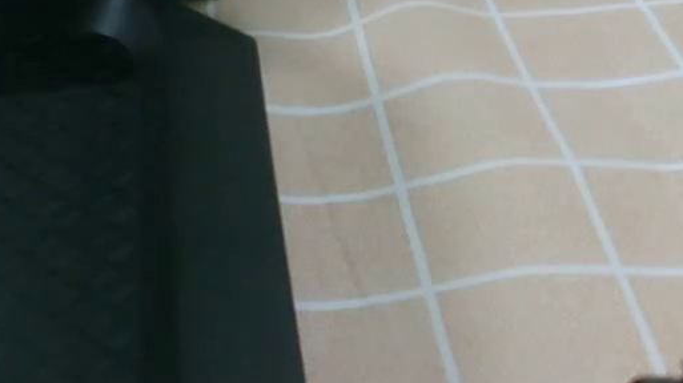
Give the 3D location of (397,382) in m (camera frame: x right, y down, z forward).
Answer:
(0.013, 0.045, 0.290)

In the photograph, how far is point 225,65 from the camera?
335 millimetres

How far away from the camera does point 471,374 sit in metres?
0.292

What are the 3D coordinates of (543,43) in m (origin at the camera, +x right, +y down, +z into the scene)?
(0.065, -0.048, 0.391)

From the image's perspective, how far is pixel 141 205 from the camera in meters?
0.334

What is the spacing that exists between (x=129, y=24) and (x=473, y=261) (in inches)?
5.50

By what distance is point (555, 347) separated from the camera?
0.977ft

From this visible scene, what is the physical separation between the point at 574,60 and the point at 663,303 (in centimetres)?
10.2

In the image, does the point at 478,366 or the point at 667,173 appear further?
the point at 667,173

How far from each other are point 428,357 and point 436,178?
6.4 centimetres

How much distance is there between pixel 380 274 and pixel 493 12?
0.126 meters

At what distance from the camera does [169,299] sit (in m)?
0.275

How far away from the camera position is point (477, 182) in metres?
0.342

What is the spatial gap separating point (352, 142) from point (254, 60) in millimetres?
40

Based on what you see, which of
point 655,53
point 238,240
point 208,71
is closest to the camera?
point 238,240

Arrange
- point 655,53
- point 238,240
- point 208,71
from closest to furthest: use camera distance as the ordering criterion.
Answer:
point 238,240 → point 208,71 → point 655,53

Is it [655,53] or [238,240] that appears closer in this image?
[238,240]

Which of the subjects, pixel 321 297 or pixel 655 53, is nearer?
pixel 321 297

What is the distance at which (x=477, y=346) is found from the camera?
0.977 feet

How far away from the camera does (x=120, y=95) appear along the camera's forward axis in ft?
1.219

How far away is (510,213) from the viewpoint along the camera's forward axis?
1.091 ft

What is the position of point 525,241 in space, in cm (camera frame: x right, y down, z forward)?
(4.9, 1.3, 32.5)

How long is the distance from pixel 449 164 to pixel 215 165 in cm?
7.6
